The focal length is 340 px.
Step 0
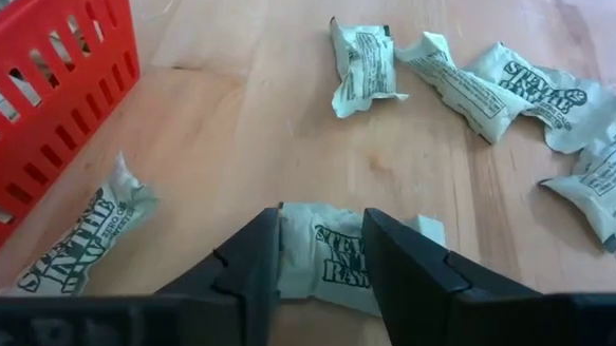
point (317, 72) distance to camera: 6 inches
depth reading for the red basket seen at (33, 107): 3 inches
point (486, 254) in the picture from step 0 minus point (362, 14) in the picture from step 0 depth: -2 inches
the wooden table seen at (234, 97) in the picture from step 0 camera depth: 5 inches
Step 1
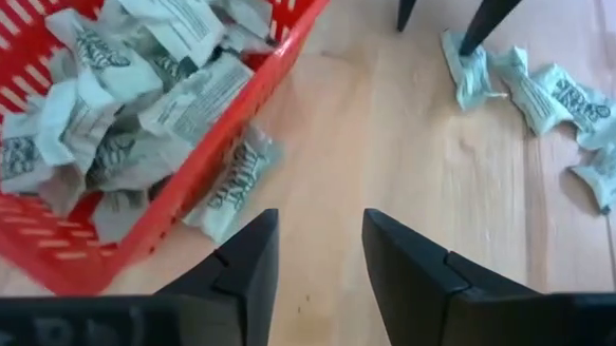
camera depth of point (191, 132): 5 inches
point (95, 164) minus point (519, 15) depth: -4 inches
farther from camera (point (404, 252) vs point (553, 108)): Point (553, 108)
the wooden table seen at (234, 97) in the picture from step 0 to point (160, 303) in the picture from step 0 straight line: 4 inches
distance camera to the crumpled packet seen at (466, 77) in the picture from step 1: 8 inches
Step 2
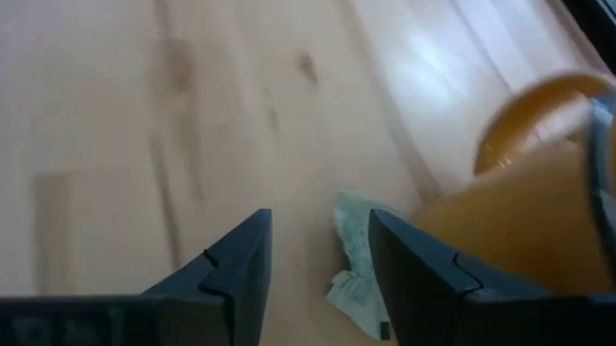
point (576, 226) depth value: 3 inches
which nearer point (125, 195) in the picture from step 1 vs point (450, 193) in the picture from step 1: Point (125, 195) in the picture from step 1
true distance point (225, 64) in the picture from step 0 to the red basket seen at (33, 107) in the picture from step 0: 3 inches
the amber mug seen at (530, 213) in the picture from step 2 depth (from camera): 4 inches
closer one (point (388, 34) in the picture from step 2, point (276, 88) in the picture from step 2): Point (276, 88) in the picture from step 2
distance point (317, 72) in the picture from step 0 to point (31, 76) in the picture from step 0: 4 inches
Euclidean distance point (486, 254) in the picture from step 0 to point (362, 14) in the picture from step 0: 5 inches
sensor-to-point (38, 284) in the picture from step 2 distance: 4 inches
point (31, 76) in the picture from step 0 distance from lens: 3 inches
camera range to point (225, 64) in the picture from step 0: 6 inches
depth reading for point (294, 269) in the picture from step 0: 4 inches
